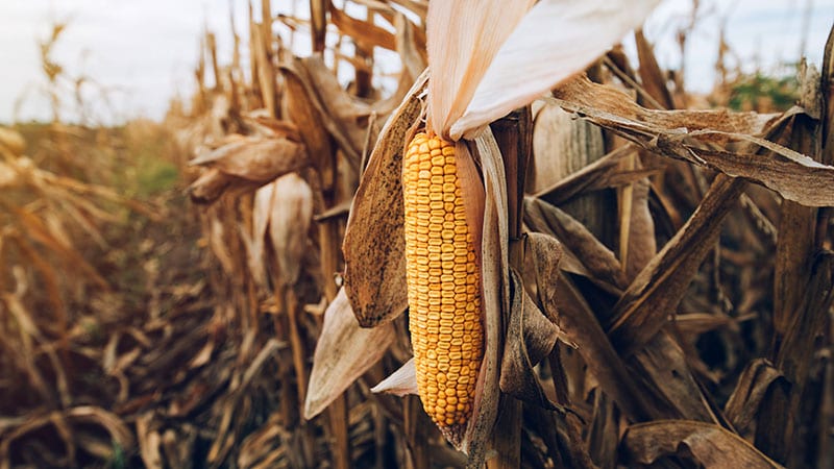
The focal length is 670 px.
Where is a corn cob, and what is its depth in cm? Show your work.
Pixel: (442, 282)
Endpoints: (425, 134), (455, 437)
Apparent size = sqrt((455 - 425)^2 + (437 - 134)^2) = 304 px
Physical size ≈ 18.8 cm
Depth = focal length * physical size / apparent size = 670 * 18.8 / 304 = 41.4 cm
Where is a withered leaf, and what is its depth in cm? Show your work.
Pixel: (382, 225)
Endpoints: (367, 325), (425, 73)
Apparent size = sqrt((425 - 367)^2 + (325 - 73)^2) = 259 px
Physical size ≈ 19.1 cm
Depth = focal length * physical size / apparent size = 670 * 19.1 / 259 = 49.4 cm
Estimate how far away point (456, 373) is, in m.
0.421
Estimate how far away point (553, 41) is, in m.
0.330
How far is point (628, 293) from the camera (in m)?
0.557
